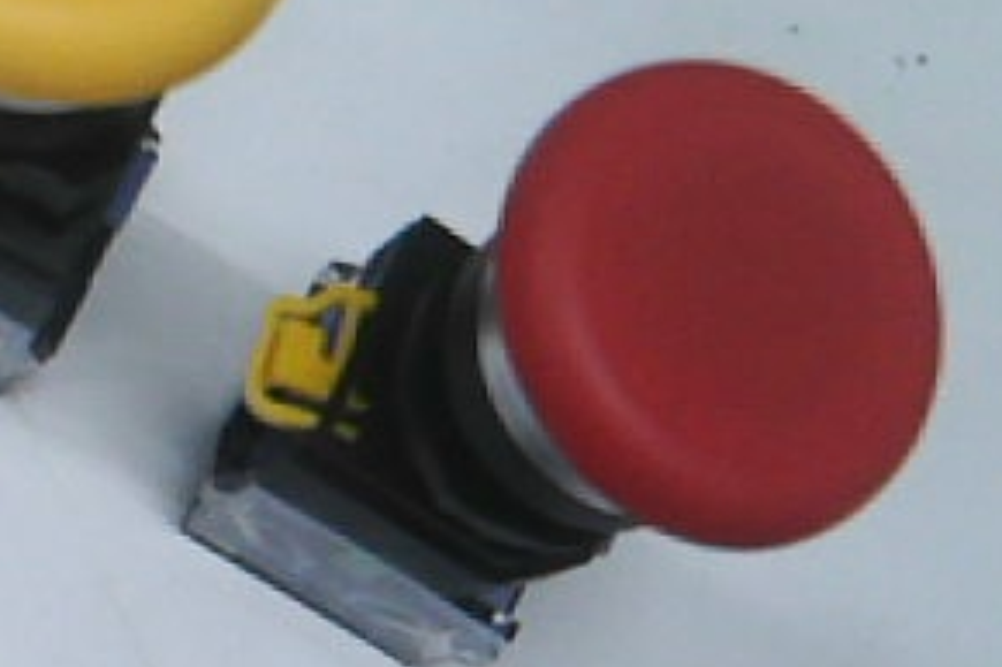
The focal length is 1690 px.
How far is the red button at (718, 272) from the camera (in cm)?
13.0
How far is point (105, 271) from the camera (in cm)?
19.3
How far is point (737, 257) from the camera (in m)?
0.128
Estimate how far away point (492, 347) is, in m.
0.130
